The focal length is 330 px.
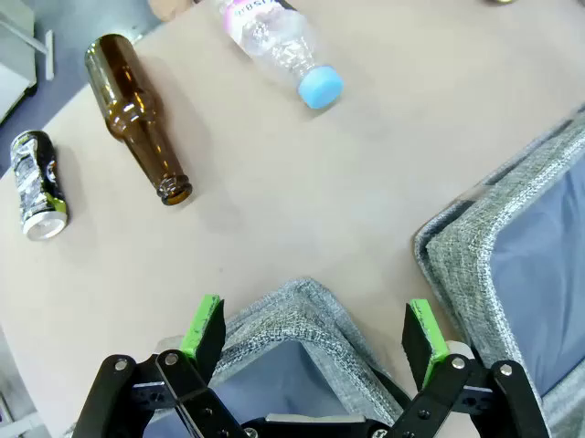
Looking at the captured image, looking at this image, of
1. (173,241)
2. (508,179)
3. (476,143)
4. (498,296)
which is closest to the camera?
(508,179)

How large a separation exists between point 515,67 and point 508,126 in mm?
67

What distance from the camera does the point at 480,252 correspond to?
5.13 inches

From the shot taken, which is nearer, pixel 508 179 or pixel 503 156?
pixel 508 179

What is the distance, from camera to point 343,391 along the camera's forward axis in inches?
5.25

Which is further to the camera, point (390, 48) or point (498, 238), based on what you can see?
point (390, 48)

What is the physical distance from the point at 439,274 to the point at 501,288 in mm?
72

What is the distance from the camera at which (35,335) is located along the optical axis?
0.29 meters

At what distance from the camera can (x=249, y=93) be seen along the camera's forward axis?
271mm

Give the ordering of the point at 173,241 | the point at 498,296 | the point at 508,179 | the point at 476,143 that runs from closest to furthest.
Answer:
the point at 508,179, the point at 498,296, the point at 476,143, the point at 173,241

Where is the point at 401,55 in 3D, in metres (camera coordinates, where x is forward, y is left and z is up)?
(0.252, -0.095, 0.147)

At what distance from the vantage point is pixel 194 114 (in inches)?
10.91

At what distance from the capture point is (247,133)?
26.7 cm

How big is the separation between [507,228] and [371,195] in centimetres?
11.1

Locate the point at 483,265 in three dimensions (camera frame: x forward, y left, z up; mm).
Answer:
(130, -85, -19)

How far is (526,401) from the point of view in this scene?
67mm

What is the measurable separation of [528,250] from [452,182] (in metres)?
0.08

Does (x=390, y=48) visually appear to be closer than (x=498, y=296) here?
No

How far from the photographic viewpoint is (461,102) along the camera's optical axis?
24.0cm

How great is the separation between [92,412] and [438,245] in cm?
19.3

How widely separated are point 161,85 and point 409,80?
230 mm

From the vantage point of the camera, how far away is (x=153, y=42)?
0.30 meters

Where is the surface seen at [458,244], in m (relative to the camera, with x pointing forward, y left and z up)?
(0.160, -0.088, -0.011)
